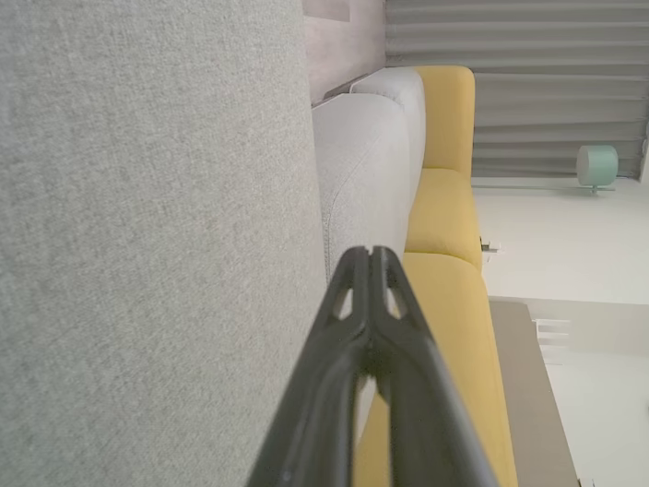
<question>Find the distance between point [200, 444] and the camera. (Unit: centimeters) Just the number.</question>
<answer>22.5</answer>
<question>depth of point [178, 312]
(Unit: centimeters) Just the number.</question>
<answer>20.4</answer>
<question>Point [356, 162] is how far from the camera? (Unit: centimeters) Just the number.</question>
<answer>81.6</answer>
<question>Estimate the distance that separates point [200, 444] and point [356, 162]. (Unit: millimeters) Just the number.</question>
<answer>650</answer>
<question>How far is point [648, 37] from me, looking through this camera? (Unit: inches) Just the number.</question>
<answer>114.8</answer>
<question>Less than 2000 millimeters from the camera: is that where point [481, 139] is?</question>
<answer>no</answer>
